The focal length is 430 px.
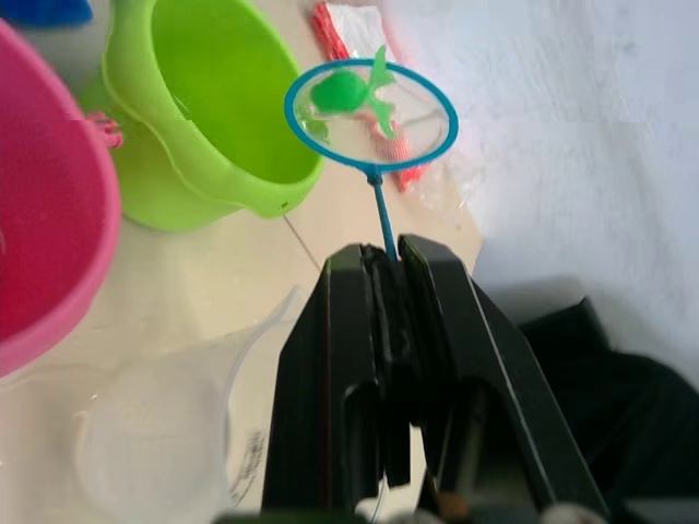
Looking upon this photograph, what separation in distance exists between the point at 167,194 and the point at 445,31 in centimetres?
53.4

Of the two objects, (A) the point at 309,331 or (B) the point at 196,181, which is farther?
(B) the point at 196,181

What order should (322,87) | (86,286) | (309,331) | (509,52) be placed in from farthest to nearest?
(509,52) → (322,87) → (86,286) → (309,331)

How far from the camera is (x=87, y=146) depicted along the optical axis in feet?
0.482

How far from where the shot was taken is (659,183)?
61.9 centimetres

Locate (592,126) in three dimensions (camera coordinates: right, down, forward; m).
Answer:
(0.349, -0.191, 0.608)

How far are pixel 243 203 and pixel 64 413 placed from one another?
0.409ft

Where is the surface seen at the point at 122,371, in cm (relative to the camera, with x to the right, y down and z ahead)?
(-11.6, 5.7, 21.7)

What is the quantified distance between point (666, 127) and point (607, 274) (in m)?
0.261

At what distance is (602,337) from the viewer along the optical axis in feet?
2.586

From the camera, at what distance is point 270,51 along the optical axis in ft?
0.820

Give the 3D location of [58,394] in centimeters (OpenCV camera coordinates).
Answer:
(-13.1, 6.1, 19.1)

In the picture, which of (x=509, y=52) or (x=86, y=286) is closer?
(x=86, y=286)

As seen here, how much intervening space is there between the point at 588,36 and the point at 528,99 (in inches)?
4.06

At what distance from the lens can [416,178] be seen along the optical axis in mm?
543

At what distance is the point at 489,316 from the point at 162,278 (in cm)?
22.6

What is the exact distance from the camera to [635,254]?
2.280 ft

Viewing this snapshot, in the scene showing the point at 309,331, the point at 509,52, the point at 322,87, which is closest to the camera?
the point at 309,331

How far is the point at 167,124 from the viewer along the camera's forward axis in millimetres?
179

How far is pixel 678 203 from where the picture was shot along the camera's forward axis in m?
0.625

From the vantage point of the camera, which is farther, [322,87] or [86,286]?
[322,87]

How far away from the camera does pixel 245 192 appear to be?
0.201 meters

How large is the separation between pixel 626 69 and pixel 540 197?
211mm
